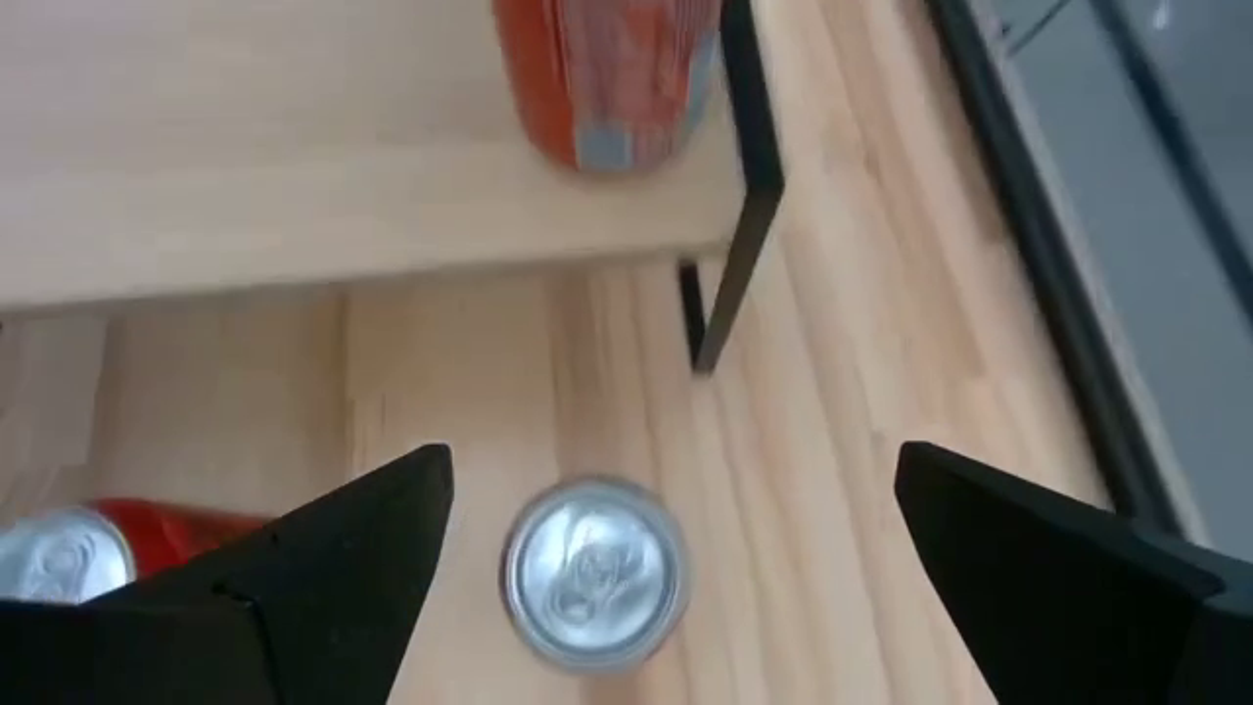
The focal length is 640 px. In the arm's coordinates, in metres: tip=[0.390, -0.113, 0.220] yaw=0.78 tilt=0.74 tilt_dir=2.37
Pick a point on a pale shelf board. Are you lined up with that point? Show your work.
Pale shelf board: at (255, 143)
Where the gripper would land if lowered straight down: (656, 536)
Error right in the picture ≈ -0.146 m
Error up in the picture ≈ 0.136 m
Picture right, in the arm's axes = (cos(yaw), sin(yaw)) = (cos(0.78), sin(0.78)) = (0.711, 0.703)
Picture up, in the arm's axes = (-sin(yaw), cos(yaw)) = (-0.703, 0.711)
Move = error right * picture right + error up * picture up = -0.146 * (0.711, 0.703) + 0.136 * (-0.703, 0.711) = (-0.199, -0.006) m
New position = tip + move = (0.390, -0.113) + (-0.199, -0.006) = (0.191, -0.119) m
Length of the move = sqrt((-0.199)^2 + (-0.006)^2) = 0.199 m
Lined up (within 0.02 m)? 0.199 >= 0.02, so no
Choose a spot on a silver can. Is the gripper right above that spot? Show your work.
Silver can: at (594, 566)
Where the gripper would land if lowered straight down: (656, 536)
Error right in the picture ≈ -0.020 m
Error up in the picture ≈ -0.009 m
Picture right, in the arm's axes = (cos(yaw), sin(yaw)) = (cos(0.78), sin(0.78)) = (0.711, 0.703)
Picture up, in the arm's axes = (-sin(yaw), cos(yaw)) = (-0.703, 0.711)
Move = error right * picture right + error up * picture up = -0.020 * (0.711, 0.703) + (-0.009) * (-0.703, 0.711) = (-0.008, -0.020) m
New position = tip + move = (0.390, -0.113) + (-0.008, -0.020) = (0.382, -0.133) m
Length of the move = sqrt((-0.008)^2 + (-0.020)^2) = 0.022 m
Lined up (within 0.02 m)? 0.022 >= 0.02, so no
